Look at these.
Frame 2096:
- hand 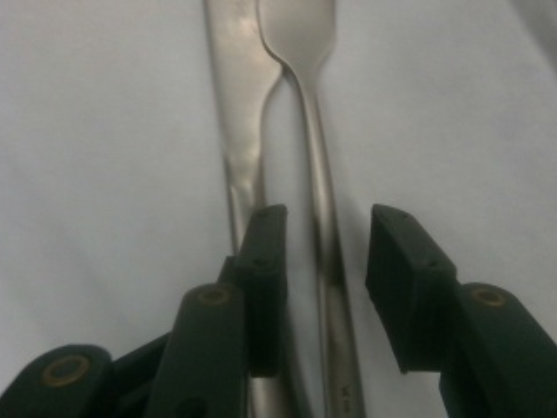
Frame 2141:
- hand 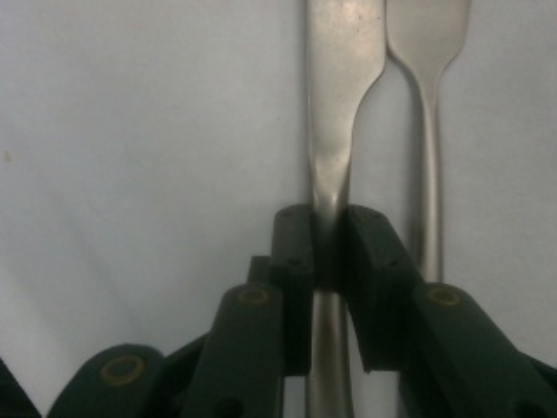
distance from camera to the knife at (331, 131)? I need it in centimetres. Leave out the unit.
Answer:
9.3
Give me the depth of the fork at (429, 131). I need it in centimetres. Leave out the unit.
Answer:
10.6
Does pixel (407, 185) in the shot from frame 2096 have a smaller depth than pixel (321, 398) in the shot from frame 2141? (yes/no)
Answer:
No.
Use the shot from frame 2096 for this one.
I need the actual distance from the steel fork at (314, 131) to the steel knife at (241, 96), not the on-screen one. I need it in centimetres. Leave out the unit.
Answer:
2.5
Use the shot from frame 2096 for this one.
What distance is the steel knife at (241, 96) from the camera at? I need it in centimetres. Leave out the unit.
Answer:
11.8
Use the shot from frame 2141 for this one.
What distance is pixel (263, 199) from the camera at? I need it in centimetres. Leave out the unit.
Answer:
11.1
